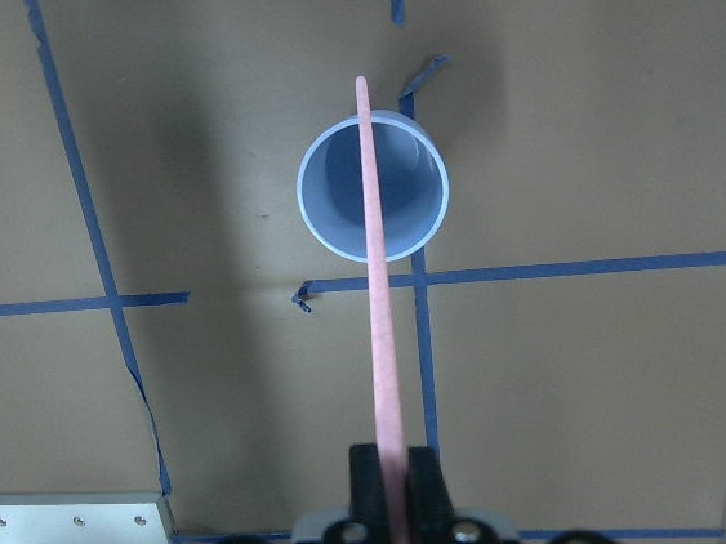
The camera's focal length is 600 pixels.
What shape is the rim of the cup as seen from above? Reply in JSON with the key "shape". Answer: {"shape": "round"}
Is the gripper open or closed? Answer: The gripper is closed on the object it is holding.
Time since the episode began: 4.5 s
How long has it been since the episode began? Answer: It has been 4.5 seconds since the episode began.
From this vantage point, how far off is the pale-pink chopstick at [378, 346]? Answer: About 180 millimeters from the camera.
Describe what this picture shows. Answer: A gripper holds a long, thin pink stick above a light blue cup on a brownish surface marked with blue tape.
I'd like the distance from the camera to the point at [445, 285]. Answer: Close to 443 millimeters.
